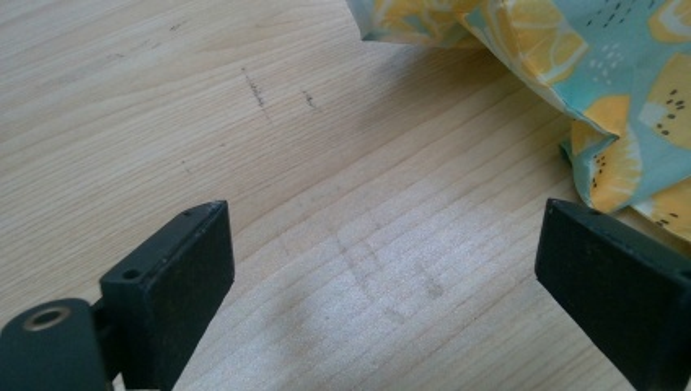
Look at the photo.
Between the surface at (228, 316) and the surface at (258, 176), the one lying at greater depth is the surface at (258, 176).
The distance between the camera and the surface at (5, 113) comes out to 185 mm.
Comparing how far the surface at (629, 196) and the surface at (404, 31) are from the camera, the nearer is the surface at (629, 196).
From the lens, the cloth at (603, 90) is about 128 mm away.
